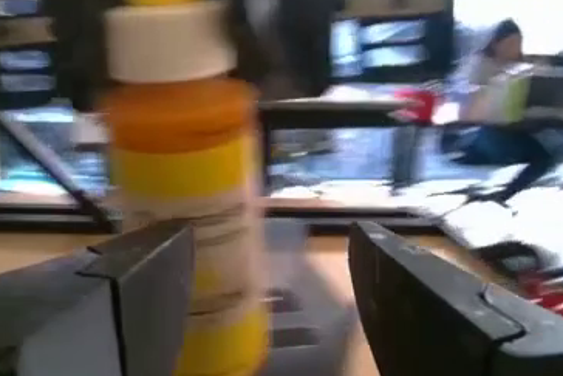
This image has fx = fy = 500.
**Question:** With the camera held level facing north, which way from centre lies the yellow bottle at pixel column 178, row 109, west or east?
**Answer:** West

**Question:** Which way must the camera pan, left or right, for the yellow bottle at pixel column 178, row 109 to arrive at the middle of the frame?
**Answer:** Left

